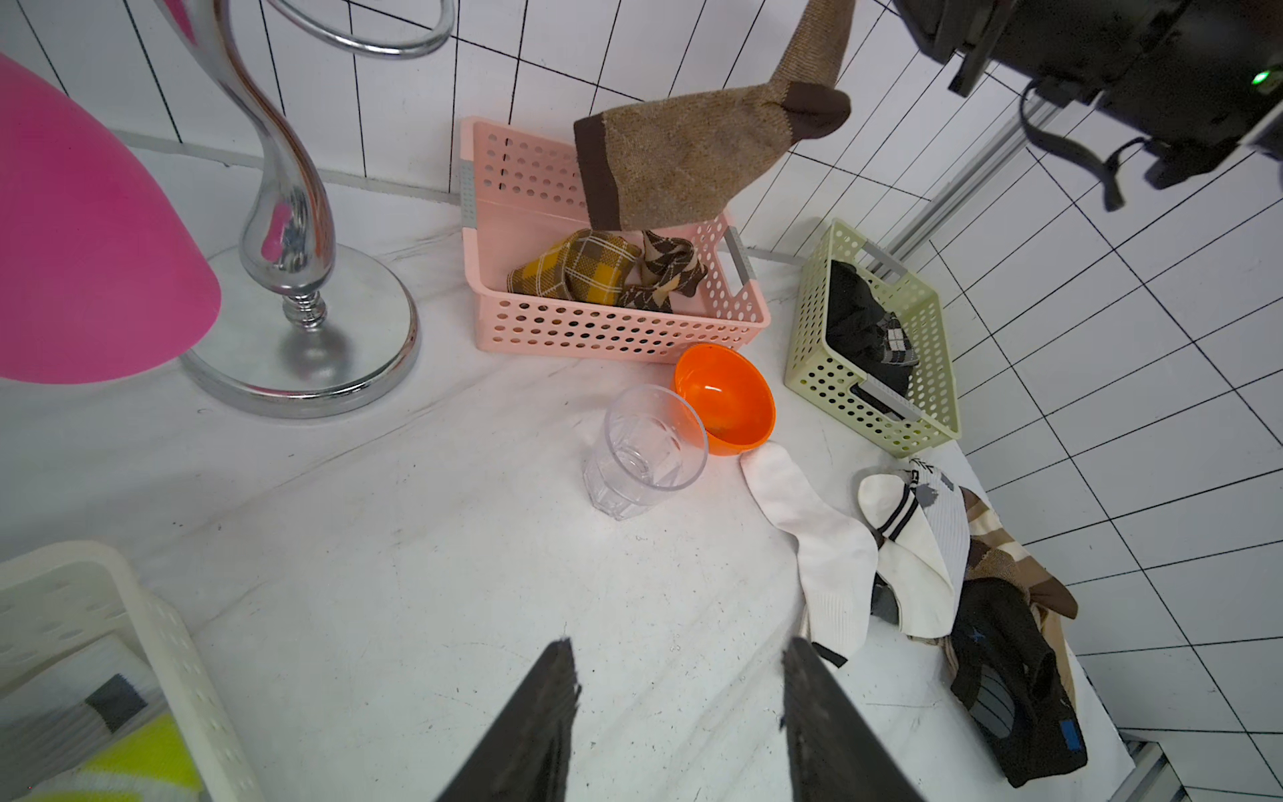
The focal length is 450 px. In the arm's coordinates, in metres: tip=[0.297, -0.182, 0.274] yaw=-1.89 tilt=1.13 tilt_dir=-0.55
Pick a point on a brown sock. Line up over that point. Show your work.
Brown sock: pixel (687, 159)
Going straight down, the gripper lands at: (485, 712)
Error right in the image ≈ 0.043 m
Error up in the image ≈ 0.304 m
Image right, in the arm's axes = (cos(yaw), sin(yaw)) = (cos(-1.89), sin(-1.89)) = (-0.314, -0.949)
Image up, in the arm's axes = (-sin(yaw), cos(yaw)) = (0.949, -0.314)
Move = error right × image right + error up × image up = 0.043 × (-0.314, -0.949) + 0.304 × (0.949, -0.314) = (0.275, -0.136) m
New position = tip + move = (0.297, -0.182) + (0.275, -0.136) = (0.572, -0.318) m
Distance to move = √(0.275² + (-0.136)²) = 0.307 m
Lined up already (within 0.02 m)? 0.307 ≥ 0.02, so no
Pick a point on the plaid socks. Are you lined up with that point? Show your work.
Plaid socks: pixel (577, 271)
Going straight down, the gripper lands at: (485, 712)
Error right in the image ≈ 0.005 m
Error up in the image ≈ 0.336 m
Image right, in the arm's axes = (cos(yaw), sin(yaw)) = (cos(-1.89), sin(-1.89)) = (-0.314, -0.949)
Image up, in the arm's axes = (-sin(yaw), cos(yaw)) = (0.949, -0.314)
Move = error right × image right + error up × image up = 0.005 × (-0.314, -0.949) + 0.336 × (0.949, -0.314) = (0.317, -0.110) m
New position = tip + move = (0.297, -0.182) + (0.317, -0.110) = (0.614, -0.292) m
Distance to move = √(0.317² + (-0.110)²) = 0.336 m
Lined up (within 0.02 m)? 0.336 ≥ 0.02, so no
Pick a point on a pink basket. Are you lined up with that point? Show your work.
Pink basket: pixel (610, 333)
Going straight down, the gripper lands at: (485, 712)
Error right in the image ≈ 0.046 m
Error up in the image ≈ 0.279 m
Image right, in the arm's axes = (cos(yaw), sin(yaw)) = (cos(-1.89), sin(-1.89)) = (-0.314, -0.949)
Image up, in the arm's axes = (-sin(yaw), cos(yaw)) = (0.949, -0.314)
Move = error right × image right + error up × image up = 0.046 × (-0.314, -0.949) + 0.279 × (0.949, -0.314) = (0.250, -0.131) m
New position = tip + move = (0.297, -0.182) + (0.250, -0.131) = (0.547, -0.313) m
Distance to move = √(0.250² + (-0.131)²) = 0.282 m
Lined up (within 0.02 m)? 0.282 ≥ 0.02, so no
